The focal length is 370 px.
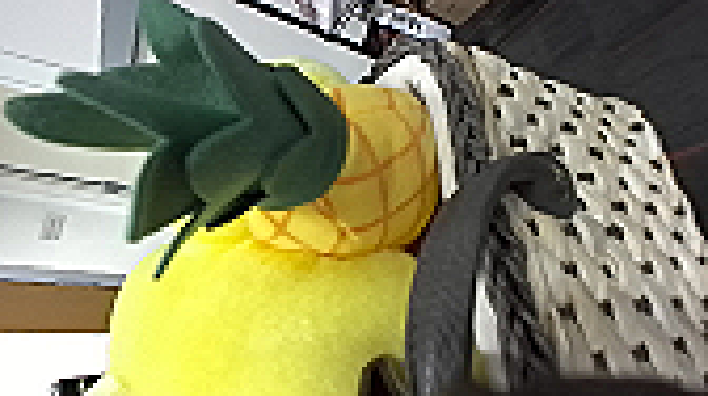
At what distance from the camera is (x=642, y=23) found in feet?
2.856

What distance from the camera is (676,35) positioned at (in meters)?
0.808

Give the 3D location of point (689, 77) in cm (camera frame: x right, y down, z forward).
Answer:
(73.5, -26.3, 77.7)

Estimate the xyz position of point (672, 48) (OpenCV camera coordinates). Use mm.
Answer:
(731, -341, 812)

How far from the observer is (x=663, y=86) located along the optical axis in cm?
81.3

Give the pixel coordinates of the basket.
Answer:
[613,242]

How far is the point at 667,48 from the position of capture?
2.686ft

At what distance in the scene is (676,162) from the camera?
77.0 cm

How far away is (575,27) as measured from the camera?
1017 millimetres

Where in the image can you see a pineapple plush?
(360, 179)

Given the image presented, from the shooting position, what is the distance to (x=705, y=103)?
0.746 metres

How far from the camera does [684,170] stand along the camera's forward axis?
2.481 feet
